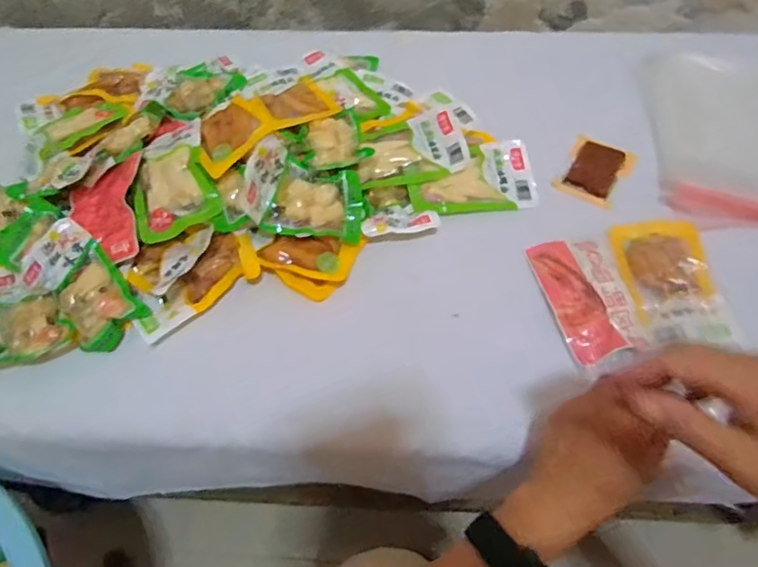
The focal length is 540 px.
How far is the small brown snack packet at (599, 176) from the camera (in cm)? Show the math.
Endpoints: (610, 144), (579, 197)
Real span ~ 6.8 cm
Span in the image = sqrt((610 - 579)**2 + (197 - 144)**2) = 61 px
Depth = focal length * real span / span in the image = 540 * 6.8 / 61 = 60.2 cm
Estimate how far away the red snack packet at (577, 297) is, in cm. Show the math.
Endpoints: (553, 241), (607, 359)
Real span ~ 12.4 cm
Span in the image = sqrt((607 - 553)**2 + (359 - 241)**2) = 130 px
Depth = focal length * real span / span in the image = 540 * 12.4 / 130 = 51.5 cm
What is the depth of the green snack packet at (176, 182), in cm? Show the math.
Endpoints: (156, 138), (185, 230)
Real span ~ 9.7 cm
Span in the image = sqrt((185 - 156)**2 + (230 - 138)**2) = 96 px
Depth = focal length * real span / span in the image = 540 * 9.7 / 96 = 54.6 cm
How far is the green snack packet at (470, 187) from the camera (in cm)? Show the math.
Endpoints: (408, 193), (533, 173)
Real span ~ 13.6 cm
Span in the image = sqrt((533 - 408)**2 + (193 - 173)**2) = 127 px
Depth = focal length * real span / span in the image = 540 * 13.6 / 127 = 57.8 cm
